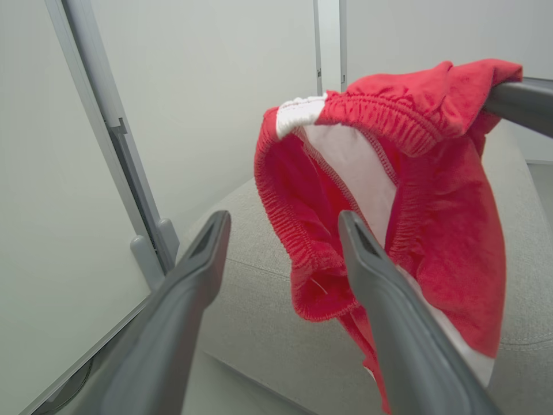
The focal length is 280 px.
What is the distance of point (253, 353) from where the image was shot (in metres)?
0.43

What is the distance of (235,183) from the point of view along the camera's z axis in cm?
98.1

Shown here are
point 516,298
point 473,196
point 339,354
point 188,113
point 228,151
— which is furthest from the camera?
point 228,151

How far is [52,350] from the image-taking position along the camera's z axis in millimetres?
561

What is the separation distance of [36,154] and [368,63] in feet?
4.30

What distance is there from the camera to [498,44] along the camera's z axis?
0.98 meters

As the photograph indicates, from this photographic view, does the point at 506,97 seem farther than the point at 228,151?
No

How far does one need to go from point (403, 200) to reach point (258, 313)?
0.29m

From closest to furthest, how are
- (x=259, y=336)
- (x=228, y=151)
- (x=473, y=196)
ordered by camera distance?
(x=473, y=196), (x=259, y=336), (x=228, y=151)

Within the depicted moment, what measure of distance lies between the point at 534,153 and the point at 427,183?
1.48m

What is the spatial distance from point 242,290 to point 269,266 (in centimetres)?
5.4

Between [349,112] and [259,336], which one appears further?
[259,336]

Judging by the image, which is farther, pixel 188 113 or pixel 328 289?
pixel 188 113

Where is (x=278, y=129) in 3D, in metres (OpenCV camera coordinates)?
(0.001, -0.035, 0.125)

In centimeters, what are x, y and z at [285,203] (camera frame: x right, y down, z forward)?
(0.5, -0.2, 15.6)

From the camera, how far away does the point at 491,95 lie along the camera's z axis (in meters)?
0.13

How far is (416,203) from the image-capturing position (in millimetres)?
153

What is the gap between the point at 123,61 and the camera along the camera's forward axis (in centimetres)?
59.4

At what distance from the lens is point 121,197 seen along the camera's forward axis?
0.64 metres

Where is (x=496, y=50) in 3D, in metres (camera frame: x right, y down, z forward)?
(0.848, -0.605, 0.989)

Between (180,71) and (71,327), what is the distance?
62.6cm

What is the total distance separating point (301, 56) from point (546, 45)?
93.0 cm

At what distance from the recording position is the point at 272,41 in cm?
103.5
